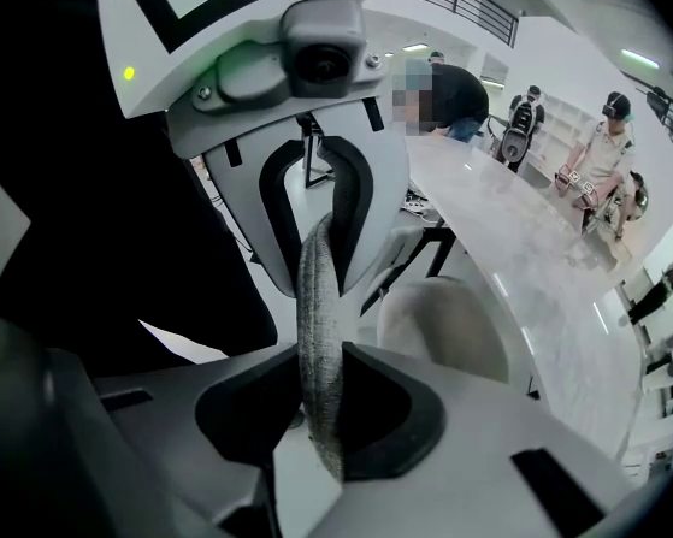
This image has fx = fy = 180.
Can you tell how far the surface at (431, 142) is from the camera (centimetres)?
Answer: It's about 59.3cm away.
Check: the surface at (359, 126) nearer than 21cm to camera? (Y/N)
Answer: Y
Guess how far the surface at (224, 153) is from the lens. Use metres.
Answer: Maybe 0.085m.
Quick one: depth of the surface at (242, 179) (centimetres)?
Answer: It's about 9.1cm away.
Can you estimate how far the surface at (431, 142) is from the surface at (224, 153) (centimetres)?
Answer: It's about 81.2cm.
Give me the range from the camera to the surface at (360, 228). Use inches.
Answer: I'd estimate 4.4in.
